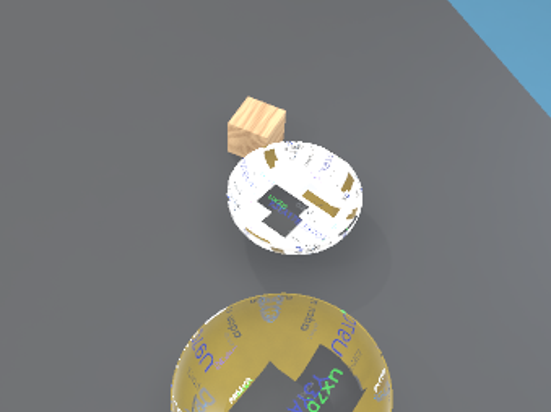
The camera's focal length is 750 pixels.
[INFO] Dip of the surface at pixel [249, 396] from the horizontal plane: 0°
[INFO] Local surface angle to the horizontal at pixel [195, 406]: 46°
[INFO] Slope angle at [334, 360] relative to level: 43°
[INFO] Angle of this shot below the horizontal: 53°
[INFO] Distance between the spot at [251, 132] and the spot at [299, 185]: 7 cm
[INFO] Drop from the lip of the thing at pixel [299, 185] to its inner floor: 3 cm
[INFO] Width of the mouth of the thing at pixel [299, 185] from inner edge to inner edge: 11 cm
